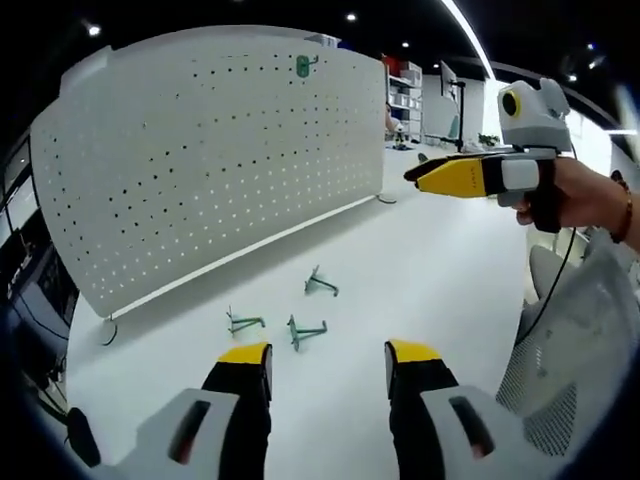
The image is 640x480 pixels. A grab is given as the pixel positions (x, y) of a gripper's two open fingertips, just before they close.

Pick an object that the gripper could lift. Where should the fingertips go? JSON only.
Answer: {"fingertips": [[282, 337], [307, 332]]}

